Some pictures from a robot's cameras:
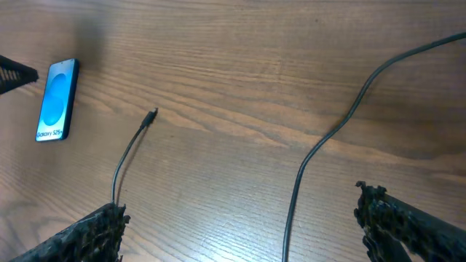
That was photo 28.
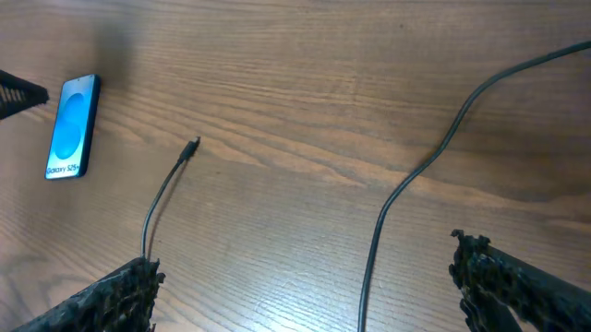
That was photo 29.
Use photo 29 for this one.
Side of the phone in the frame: left.
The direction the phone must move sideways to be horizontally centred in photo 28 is right.
